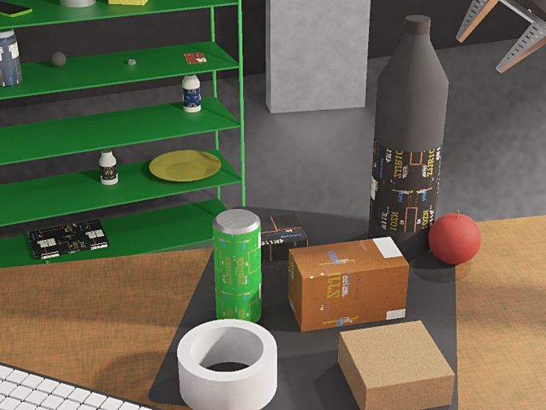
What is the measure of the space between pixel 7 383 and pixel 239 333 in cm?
24.4

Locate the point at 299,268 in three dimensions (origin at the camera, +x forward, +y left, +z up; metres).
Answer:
(0.977, -0.030, -0.073)

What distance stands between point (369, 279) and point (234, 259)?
15.8cm

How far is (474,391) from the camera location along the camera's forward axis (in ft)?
2.968

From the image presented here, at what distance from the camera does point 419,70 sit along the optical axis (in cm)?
102.6

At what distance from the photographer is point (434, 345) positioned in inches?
35.76

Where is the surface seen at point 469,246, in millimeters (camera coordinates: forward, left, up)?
(1090, -250, -52)

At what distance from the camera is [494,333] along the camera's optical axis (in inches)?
39.12

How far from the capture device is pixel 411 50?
1027 millimetres

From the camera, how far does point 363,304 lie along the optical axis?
3.273 feet

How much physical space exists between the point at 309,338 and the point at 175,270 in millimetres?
221

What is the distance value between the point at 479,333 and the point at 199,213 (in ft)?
6.016

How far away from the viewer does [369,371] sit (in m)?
0.871

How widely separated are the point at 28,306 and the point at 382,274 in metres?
0.427

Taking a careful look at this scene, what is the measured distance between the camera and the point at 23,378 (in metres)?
0.903

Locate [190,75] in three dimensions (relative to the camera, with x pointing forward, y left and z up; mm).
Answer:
(2526, 241, 380)

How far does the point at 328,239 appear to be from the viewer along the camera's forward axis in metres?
1.180

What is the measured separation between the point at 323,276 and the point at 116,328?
0.250 meters
